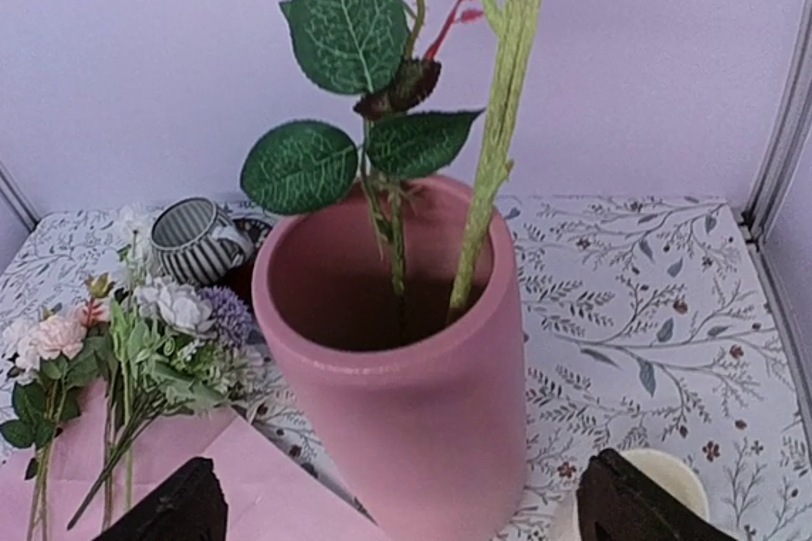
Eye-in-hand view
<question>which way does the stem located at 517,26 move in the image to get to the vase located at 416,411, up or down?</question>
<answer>down</answer>
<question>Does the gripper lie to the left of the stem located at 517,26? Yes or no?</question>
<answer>yes</answer>
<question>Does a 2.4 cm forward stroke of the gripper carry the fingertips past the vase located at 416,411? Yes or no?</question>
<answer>no</answer>
